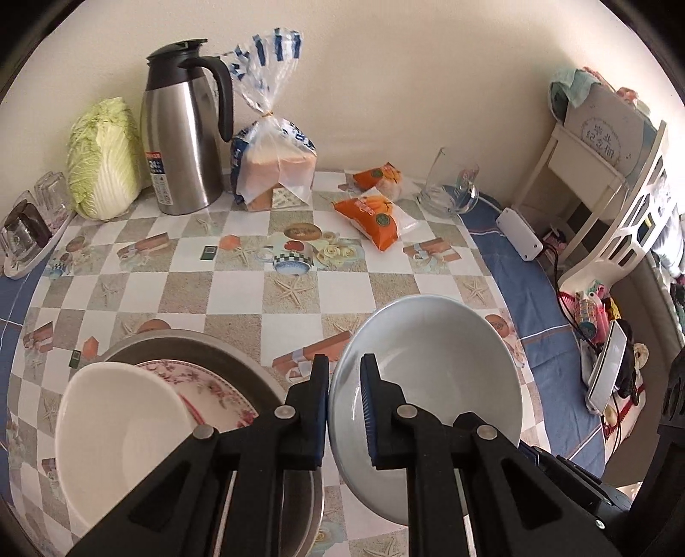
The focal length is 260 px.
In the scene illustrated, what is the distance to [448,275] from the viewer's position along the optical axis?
1.209 feet

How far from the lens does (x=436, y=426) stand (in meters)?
0.071

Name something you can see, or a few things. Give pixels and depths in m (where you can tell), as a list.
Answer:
- pale blue bowl (433, 360): 0.150 m
- cabbage (105, 163)
- steel jug (180, 142): 0.270 m
- white bowl (116, 433)
- white power strip (520, 236): 0.439 m
- glass mug (450, 189)

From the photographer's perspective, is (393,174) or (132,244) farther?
(393,174)

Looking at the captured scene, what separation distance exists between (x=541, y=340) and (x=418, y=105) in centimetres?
47.2

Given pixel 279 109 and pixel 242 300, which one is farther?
pixel 279 109

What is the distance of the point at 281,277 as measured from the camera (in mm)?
318

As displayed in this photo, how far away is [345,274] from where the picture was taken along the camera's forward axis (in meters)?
0.336

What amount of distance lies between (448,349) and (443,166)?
0.384 metres

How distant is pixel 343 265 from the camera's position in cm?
34.4

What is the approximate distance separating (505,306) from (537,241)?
0.631 ft

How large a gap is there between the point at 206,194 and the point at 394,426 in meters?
0.423

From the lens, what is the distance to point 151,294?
0.880 feet

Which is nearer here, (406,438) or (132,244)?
(406,438)

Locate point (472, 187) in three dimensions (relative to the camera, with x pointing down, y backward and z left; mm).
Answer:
(-178, -372, -219)

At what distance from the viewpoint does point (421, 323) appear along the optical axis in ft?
0.471

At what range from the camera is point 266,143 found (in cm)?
29.9

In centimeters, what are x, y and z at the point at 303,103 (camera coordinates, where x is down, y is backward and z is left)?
(-33.5, -37.0, 6.6)
